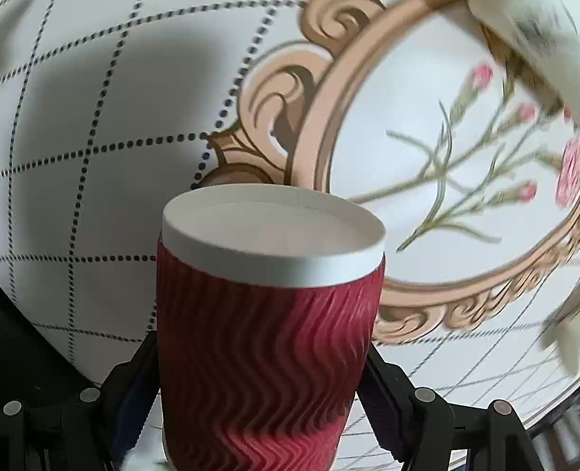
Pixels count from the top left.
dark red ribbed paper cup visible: Yes.
